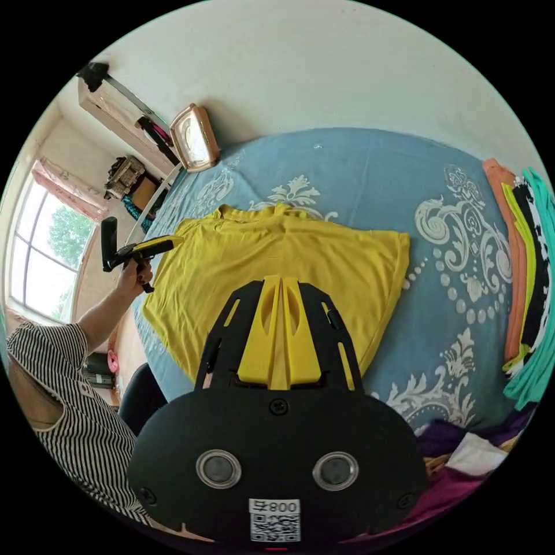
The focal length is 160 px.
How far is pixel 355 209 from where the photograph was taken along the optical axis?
28.2 centimetres

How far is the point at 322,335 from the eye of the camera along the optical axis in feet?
0.249

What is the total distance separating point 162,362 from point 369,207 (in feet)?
2.245

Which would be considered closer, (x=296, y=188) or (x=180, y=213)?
(x=296, y=188)

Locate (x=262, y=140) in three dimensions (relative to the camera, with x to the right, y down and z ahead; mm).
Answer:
(-75, -640, 555)

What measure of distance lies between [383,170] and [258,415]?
453 millimetres

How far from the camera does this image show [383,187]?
26.5 cm

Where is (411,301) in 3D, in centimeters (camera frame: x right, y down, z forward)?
(20.0, 2.7, 19.6)

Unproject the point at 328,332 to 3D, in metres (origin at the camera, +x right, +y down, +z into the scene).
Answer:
(0.024, 0.024, 0.077)

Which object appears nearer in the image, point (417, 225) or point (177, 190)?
point (417, 225)

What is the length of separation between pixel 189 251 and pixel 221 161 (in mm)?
562

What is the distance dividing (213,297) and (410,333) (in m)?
0.391

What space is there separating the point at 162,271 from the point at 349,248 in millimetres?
616

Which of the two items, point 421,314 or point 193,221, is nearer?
point 421,314

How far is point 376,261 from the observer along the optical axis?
0.742ft

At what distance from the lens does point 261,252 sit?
340 mm

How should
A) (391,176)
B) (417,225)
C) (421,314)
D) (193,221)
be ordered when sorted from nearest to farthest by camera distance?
1. (421,314)
2. (417,225)
3. (391,176)
4. (193,221)

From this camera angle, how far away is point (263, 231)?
357 mm

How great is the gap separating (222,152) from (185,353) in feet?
3.224

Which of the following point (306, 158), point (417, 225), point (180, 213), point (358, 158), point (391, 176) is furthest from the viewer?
point (180, 213)

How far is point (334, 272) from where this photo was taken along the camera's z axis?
10.12 inches

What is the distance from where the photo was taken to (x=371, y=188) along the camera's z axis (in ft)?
0.907

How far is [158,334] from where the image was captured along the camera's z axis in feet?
1.384
